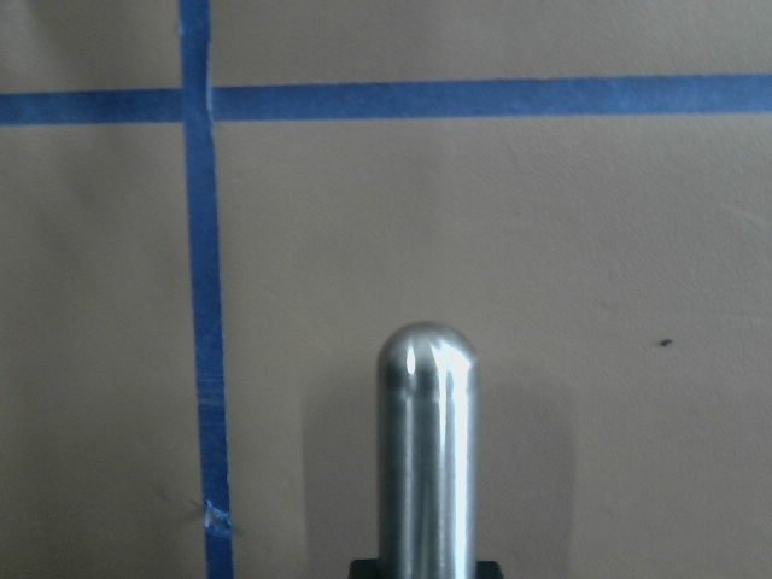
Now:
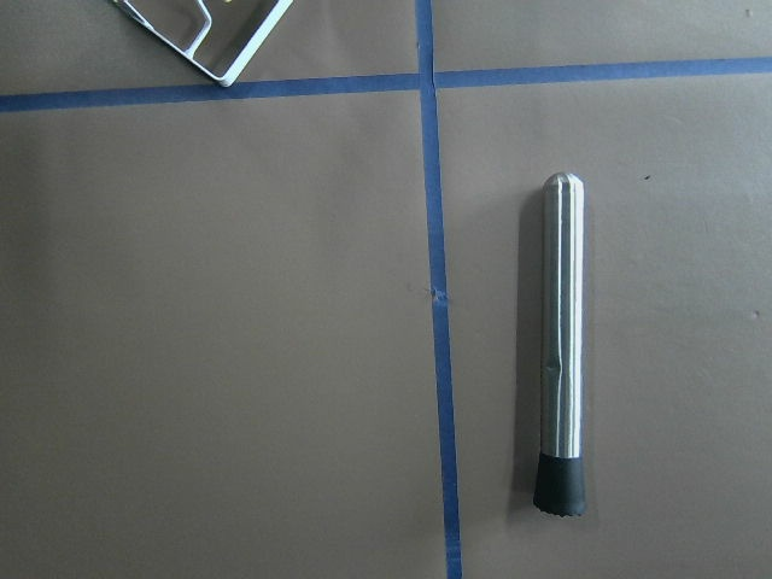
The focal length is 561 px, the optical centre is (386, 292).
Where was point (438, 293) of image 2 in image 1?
[215, 513]
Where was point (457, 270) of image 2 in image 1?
[250, 478]
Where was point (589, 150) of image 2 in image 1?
[533, 271]
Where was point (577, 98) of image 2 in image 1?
[516, 155]
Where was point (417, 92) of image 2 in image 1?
[179, 128]
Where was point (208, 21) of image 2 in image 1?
out of view
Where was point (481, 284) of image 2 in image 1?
[295, 508]
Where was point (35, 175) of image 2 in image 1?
out of view
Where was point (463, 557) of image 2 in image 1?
out of view
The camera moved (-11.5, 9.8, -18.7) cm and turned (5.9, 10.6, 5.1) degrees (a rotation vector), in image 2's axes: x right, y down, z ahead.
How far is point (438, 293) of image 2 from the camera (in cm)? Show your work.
In image 1: (215, 513)
Lens distortion: small
With the camera's turn undone = (215, 513) rotated by (-5.9, -10.6, -5.1) degrees = (107, 625)
Parallax in y = 625 - 293 = 332 px
Pixels from centre = 625 - 292 = 333 px
Depth = (focal length · move down - pixels from centre · move ahead) / parallax = (561 · 9.8 - 333 · (-18.7)) / 332 = (5497.8 - (-6227.1)) / 332 = 11724.9 / 332 = 35.3 cm
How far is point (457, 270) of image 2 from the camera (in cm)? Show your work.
In image 1: (250, 478)
Lens distortion: small
With the camera's turn undone = (250, 478) rotated by (-5.9, -10.6, -5.1) degrees = (147, 577)
Parallax in x = 147 - 457 = -310 px
Pixels from centre = 147 - 386 = -239 px
Depth = (focal length · move right - pixels from centre · move ahead) / parallax = (561 · (-11.5) - (-239) · (-18.7)) / (-310) = (-6451.5 - 4469.3) / (-310) = -10920.8 / (-310) = 35.2 cm
